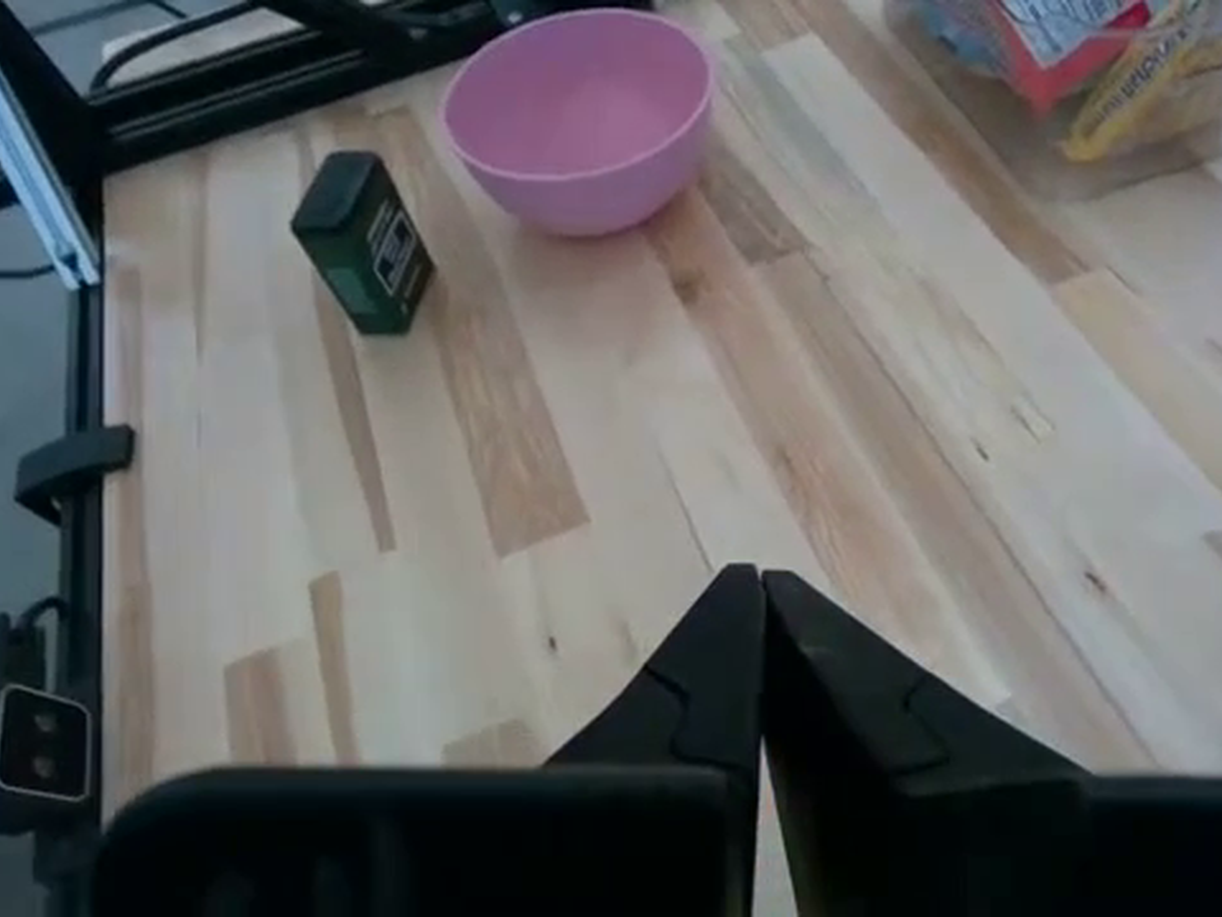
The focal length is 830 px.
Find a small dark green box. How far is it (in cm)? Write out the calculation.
Position in the image: (355, 230)
Edge pixels: (321, 165), (406, 328)
Span in the image = sqrt((406 - 321)**2 + (328 - 165)**2) = 184 px
Actual span ~ 9.1 cm
Distance = focal length * actual span / span in the image = 830 * 9.1 / 184 = 41.0 cm
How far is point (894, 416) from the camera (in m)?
0.402
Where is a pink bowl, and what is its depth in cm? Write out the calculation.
Position in the image: (574, 110)
Edge pixels: (446, 122), (709, 122)
Span in the image = 709 - 446 = 263 px
Actual span ~ 14.6 cm
Distance = focal length * actual span / span in the image = 830 * 14.6 / 263 = 46.1 cm
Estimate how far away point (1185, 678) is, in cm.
32.3
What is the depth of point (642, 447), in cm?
40.8
